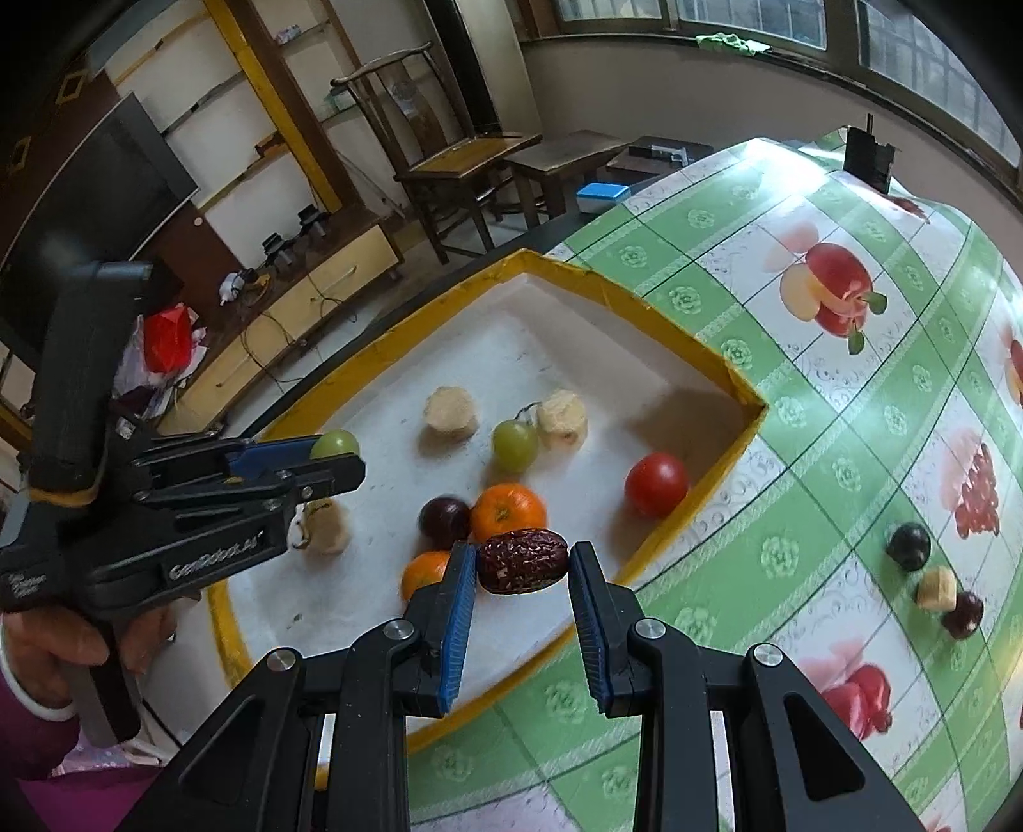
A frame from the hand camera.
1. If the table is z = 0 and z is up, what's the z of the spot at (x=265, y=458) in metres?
Approx. 0.076 m.
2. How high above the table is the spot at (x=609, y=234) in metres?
Approx. 0.025 m.
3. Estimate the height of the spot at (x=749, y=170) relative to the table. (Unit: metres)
Approx. 0.055 m.
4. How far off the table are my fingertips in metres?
Approx. 0.064 m.
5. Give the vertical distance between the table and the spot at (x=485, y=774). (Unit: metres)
Approx. 0.000 m.
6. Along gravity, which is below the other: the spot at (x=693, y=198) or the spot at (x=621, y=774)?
The spot at (x=621, y=774).
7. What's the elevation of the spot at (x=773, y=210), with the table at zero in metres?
Approx. 0.043 m.
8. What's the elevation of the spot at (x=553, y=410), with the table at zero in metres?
Approx. 0.024 m.
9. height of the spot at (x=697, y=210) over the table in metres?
Approx. 0.036 m.
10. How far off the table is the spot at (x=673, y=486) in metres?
Approx. 0.027 m.
